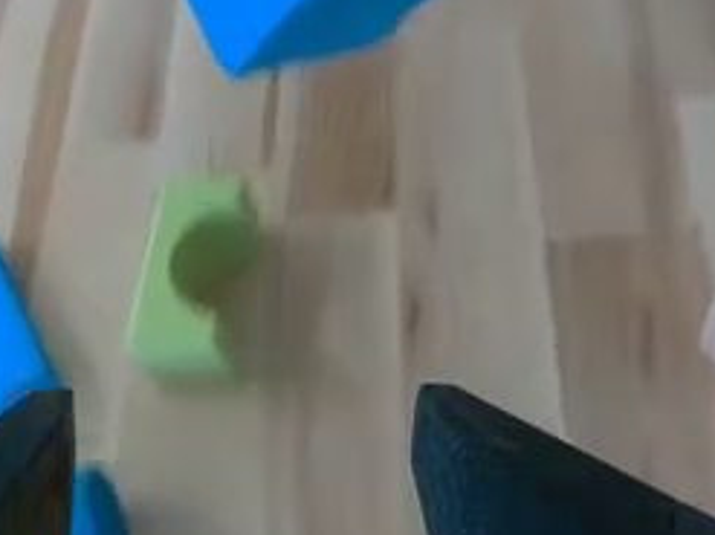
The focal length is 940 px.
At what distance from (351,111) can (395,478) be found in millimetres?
140

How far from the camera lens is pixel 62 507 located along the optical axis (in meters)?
0.089

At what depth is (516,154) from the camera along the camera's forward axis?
327 millimetres

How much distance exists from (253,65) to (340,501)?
7.01 inches

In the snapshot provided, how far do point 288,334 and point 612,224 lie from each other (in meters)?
0.105

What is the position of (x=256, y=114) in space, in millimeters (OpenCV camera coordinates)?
(-40, -58, 357)

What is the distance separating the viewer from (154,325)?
0.925 feet

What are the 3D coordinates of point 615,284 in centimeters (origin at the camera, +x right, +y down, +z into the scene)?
(7.4, 0.5, 29.6)

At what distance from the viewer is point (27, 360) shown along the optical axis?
300mm

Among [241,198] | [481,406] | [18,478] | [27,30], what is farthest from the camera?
[27,30]

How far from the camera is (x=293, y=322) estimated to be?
1.010 feet

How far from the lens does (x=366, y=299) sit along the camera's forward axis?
0.308 metres

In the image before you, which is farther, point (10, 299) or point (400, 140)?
point (400, 140)

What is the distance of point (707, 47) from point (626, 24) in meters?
0.027

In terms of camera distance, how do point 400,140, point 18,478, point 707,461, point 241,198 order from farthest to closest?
point 400,140 > point 241,198 > point 707,461 > point 18,478

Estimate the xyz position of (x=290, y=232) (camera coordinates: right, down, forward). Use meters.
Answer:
(-0.024, -0.012, 0.327)

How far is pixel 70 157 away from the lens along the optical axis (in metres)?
0.364

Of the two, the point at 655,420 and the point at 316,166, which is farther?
the point at 316,166

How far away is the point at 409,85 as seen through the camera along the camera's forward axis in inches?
13.83

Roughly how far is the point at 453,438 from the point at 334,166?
0.812 feet

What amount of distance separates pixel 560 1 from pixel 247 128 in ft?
0.397

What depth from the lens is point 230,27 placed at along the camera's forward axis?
12.2cm
